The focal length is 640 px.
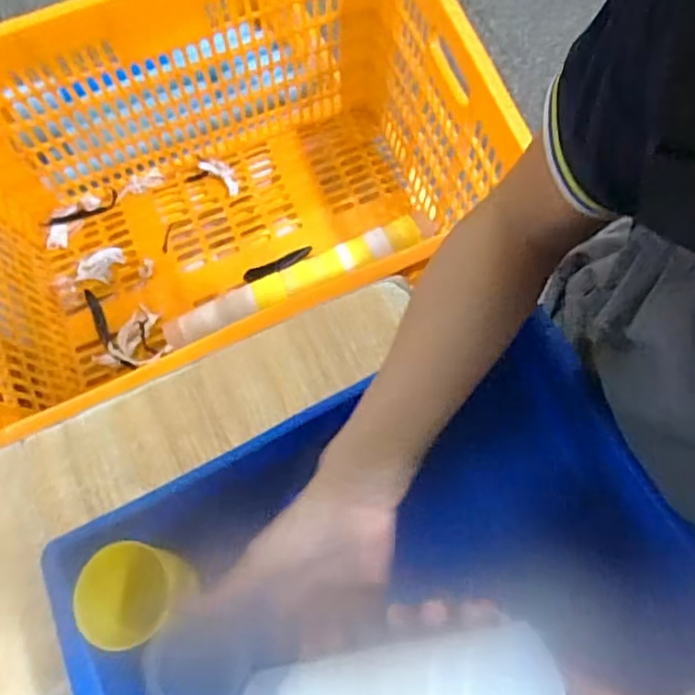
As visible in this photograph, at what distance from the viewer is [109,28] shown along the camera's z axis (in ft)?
2.323

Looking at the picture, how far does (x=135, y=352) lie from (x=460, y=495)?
0.612 m

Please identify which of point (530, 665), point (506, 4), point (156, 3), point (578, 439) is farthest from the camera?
point (506, 4)

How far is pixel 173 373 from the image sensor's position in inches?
22.94

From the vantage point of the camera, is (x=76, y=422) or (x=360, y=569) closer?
(x=360, y=569)

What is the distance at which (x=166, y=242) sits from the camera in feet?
3.328

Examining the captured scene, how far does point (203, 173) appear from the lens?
102.4 centimetres

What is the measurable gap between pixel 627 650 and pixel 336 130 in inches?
34.58

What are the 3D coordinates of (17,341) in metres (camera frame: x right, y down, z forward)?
(-0.416, -0.010, 0.797)

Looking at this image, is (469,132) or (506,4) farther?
(506,4)

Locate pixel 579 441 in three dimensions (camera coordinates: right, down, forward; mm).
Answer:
(186, 72, 528)

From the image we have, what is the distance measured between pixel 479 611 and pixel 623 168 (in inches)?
9.10

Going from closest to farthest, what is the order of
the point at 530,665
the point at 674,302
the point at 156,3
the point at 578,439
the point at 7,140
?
the point at 674,302
the point at 530,665
the point at 578,439
the point at 156,3
the point at 7,140

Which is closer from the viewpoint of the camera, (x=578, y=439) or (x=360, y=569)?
(x=360, y=569)

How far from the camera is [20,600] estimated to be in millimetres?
530

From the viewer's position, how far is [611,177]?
12.19 inches

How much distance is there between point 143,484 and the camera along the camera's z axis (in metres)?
0.556

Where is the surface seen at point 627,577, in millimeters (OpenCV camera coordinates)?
(197, 159, 475)

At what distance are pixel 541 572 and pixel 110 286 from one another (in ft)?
2.515

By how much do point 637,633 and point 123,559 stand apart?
1.122 ft

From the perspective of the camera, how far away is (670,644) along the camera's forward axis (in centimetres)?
43.6

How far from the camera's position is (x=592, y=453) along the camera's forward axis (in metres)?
0.523

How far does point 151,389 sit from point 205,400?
50mm
